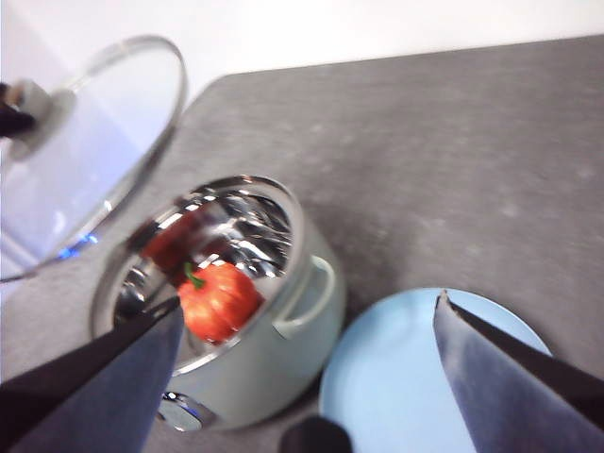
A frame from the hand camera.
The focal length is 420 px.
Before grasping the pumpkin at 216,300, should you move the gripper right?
no

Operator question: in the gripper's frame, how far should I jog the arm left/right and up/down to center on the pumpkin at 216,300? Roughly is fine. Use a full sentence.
The alignment correction needed for the pumpkin at 216,300 in the gripper's own frame is 9 cm to the left and 14 cm down.

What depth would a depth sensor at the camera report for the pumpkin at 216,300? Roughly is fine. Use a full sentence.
The camera is separated from the pumpkin at 216,300 by 41 cm.

